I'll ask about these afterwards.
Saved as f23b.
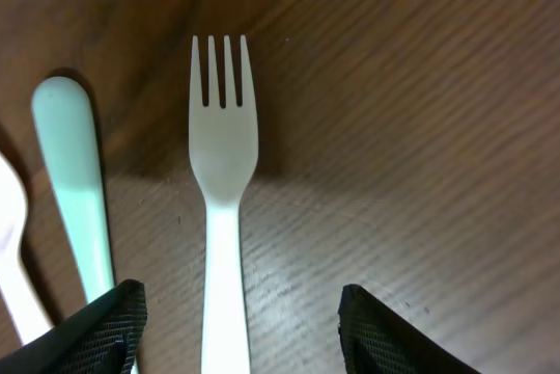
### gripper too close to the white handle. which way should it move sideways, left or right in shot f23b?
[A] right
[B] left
[A]

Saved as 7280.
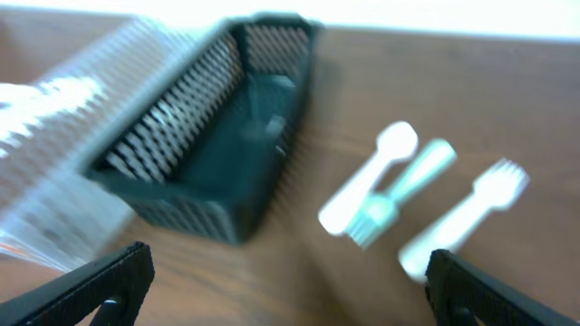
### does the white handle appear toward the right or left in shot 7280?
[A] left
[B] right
[B]

